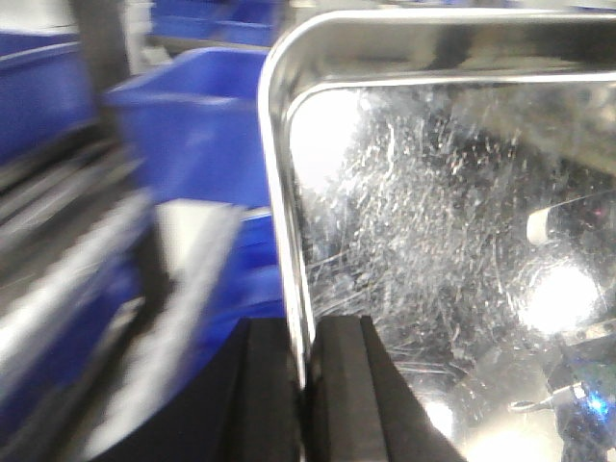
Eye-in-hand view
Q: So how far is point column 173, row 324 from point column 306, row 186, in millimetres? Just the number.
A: 469
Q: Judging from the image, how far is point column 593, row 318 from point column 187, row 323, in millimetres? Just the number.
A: 482
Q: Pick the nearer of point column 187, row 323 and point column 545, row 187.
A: point column 545, row 187
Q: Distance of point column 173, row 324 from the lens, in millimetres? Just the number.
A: 572
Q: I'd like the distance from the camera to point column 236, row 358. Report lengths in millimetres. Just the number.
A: 96
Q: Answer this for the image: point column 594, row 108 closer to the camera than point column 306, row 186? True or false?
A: False
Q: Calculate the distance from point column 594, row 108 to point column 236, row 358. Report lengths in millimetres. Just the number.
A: 184
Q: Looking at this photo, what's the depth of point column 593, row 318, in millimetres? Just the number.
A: 180
